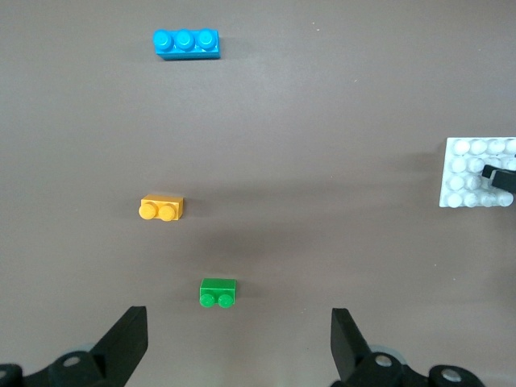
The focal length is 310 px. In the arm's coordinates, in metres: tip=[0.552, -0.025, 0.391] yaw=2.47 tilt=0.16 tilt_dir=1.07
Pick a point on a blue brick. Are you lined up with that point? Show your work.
Blue brick: pixel (183, 43)
Spot straight below the gripper: (247, 176)
Gap right in the image ≈ -0.087 m
Gap up in the image ≈ 0.207 m
Image right, in the arm's axes = (cos(yaw), sin(yaw)) = (cos(2.47), sin(2.47)) = (-0.783, 0.622)
Image up, in the arm's axes = (-sin(yaw), cos(yaw)) = (-0.622, -0.783)
Move = gap right * image right + gap up * image up = -0.087 * (-0.783, 0.622) + 0.207 * (-0.622, -0.783) = (-0.061, -0.216) m
Goal = tip + move = (0.552, -0.025) + (-0.061, -0.216) = (0.491, -0.241) m
Distance to move = sqrt((-0.061)^2 + (-0.216)^2) = 0.224 m
Lined up (within 0.02 m)? 0.224 >= 0.02, so no
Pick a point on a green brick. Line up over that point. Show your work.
Green brick: pixel (218, 290)
Spot straight below the gripper: (247, 176)
Gap right in the image ≈ -0.060 m
Gap up in the image ≈ -0.198 m
Image right, in the arm's axes = (cos(yaw), sin(yaw)) = (cos(2.47), sin(2.47)) = (-0.783, 0.622)
Image up, in the arm's axes = (-sin(yaw), cos(yaw)) = (-0.622, -0.783)
Move = gap right * image right + gap up * image up = -0.060 * (-0.783, 0.622) + (-0.198) * (-0.622, -0.783) = (0.170, 0.118) m
Goal = tip + move = (0.552, -0.025) + (0.170, 0.118) = (0.722, 0.093) m
Distance to move = sqrt(0.170^2 + 0.118^2) = 0.207 m
Lined up to begin with (within 0.02 m)? 0.207 >= 0.02, so no
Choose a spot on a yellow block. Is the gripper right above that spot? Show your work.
Yellow block: pixel (165, 209)
Spot straight below the gripper: (247, 176)
Gap right in the image ≈ -0.135 m
Gap up in the image ≈ -0.042 m
Image right, in the arm's axes = (cos(yaw), sin(yaw)) = (cos(2.47), sin(2.47)) = (-0.783, 0.622)
Image up, in the arm's axes = (-sin(yaw), cos(yaw)) = (-0.622, -0.783)
Move = gap right * image right + gap up * image up = -0.135 * (-0.783, 0.622) + (-0.042) * (-0.622, -0.783) = (0.132, -0.051) m
Goal = tip + move = (0.552, -0.025) + (0.132, -0.051) = (0.684, -0.076) m
Distance to move = sqrt(0.132^2 + (-0.051)^2) = 0.142 m
Lined up (within 0.02 m)? 0.142 >= 0.02, so no
